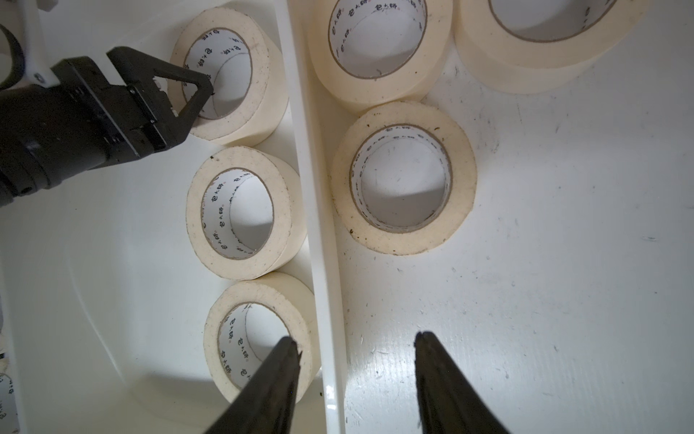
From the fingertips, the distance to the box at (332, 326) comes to 5.9 centimetres.
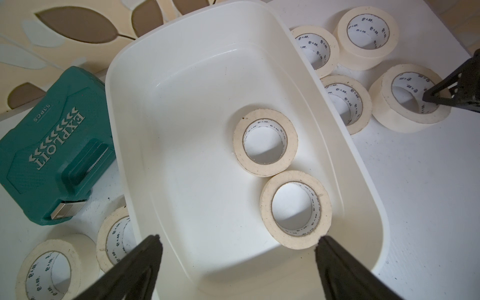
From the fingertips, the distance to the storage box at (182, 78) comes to 36.5 centimetres.
